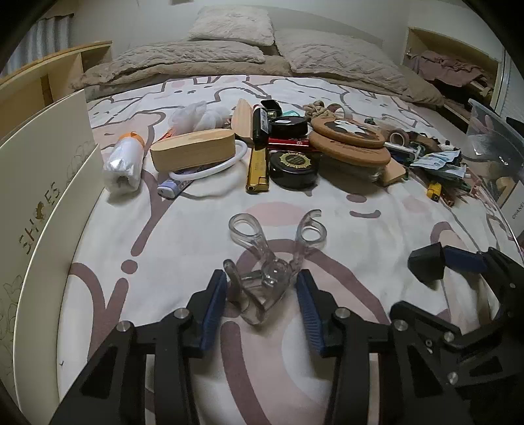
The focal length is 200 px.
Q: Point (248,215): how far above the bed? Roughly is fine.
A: Its height is 0 inches.
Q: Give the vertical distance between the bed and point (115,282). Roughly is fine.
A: Its height is 0 inches.
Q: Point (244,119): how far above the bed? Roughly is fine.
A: Its height is 1 inch.
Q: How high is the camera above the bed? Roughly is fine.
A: It's 4 inches up.
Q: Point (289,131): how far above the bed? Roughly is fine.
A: It's 1 inch up.
